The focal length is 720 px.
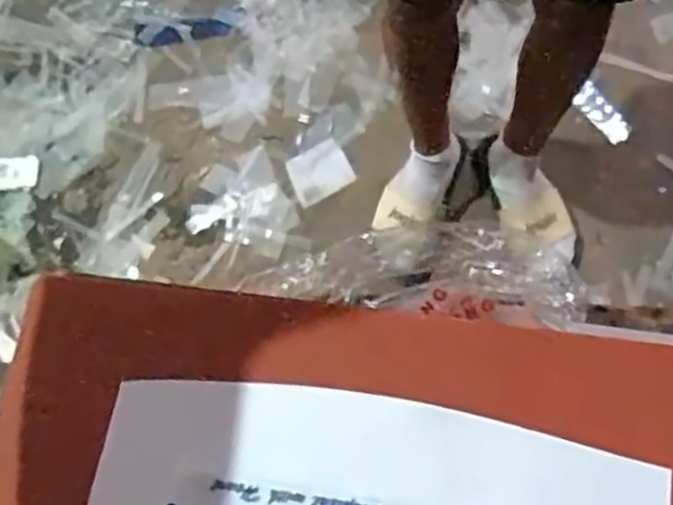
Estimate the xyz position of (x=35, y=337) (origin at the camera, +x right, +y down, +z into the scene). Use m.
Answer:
(-0.146, 0.040, 0.369)

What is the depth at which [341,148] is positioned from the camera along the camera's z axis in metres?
1.234

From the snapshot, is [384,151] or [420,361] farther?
[384,151]

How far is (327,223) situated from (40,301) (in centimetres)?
84.8

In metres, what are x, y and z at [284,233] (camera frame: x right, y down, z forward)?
(-0.085, -0.035, 1.212)

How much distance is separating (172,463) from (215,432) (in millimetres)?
23

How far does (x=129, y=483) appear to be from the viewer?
0.345 meters

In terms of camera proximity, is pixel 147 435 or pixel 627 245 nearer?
pixel 147 435

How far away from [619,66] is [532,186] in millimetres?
325

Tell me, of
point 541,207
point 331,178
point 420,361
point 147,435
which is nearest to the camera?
point 147,435

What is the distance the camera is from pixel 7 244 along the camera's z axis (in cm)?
127.8

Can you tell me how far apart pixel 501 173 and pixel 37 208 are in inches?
31.52

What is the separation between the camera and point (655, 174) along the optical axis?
45.97 inches

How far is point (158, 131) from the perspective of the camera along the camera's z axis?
1.285m

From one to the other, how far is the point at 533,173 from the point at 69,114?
827 millimetres

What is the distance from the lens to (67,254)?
1268 mm

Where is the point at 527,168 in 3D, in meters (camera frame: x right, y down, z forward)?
(0.297, -0.132, 1.090)

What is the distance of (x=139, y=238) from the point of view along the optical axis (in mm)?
1246

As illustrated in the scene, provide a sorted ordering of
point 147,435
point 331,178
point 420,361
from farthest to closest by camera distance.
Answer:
point 331,178, point 420,361, point 147,435

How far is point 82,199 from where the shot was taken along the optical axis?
1280 mm

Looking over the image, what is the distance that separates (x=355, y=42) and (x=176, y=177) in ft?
1.300

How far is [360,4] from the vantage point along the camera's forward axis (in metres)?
1.289

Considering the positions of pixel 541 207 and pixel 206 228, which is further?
pixel 206 228
